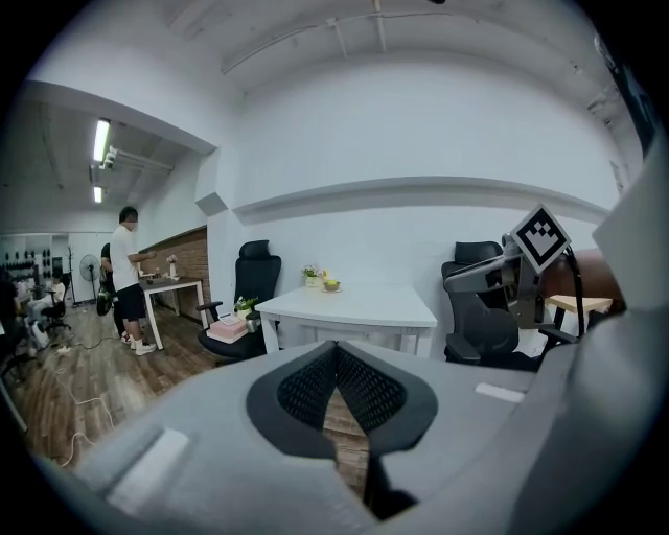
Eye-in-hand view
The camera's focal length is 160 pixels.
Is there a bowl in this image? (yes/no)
yes

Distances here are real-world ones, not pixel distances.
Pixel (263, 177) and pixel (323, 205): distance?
approximately 0.59 m

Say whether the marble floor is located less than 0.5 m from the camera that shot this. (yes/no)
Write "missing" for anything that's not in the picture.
missing

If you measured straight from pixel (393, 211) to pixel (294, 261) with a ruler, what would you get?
approximately 0.89 m

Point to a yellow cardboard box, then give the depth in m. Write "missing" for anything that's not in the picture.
missing

